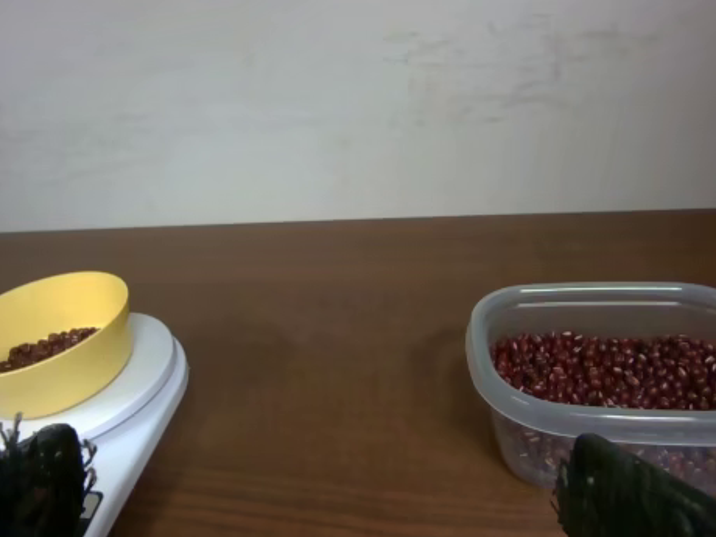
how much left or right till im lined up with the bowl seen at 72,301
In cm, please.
left 19.7 centimetres
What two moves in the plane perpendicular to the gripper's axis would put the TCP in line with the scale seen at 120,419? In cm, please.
left 13.2 centimetres, down 14.5 centimetres
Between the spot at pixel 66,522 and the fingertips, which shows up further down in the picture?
the spot at pixel 66,522
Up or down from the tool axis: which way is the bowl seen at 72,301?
down
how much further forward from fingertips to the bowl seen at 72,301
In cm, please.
26.6 centimetres
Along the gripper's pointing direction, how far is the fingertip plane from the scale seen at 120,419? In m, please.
0.175 metres
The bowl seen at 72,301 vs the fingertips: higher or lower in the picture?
higher
